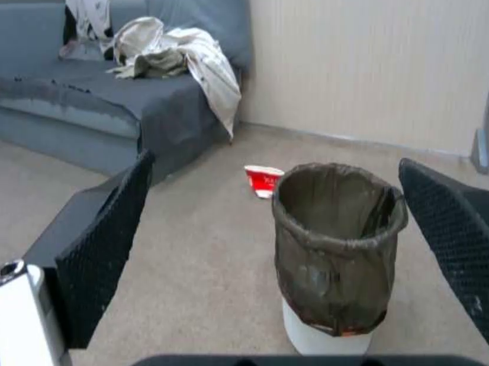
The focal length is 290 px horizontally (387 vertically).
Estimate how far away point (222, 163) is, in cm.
132.7
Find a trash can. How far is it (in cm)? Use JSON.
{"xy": [340, 217], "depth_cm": 67.4}
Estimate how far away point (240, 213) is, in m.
1.02
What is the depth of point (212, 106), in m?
1.35
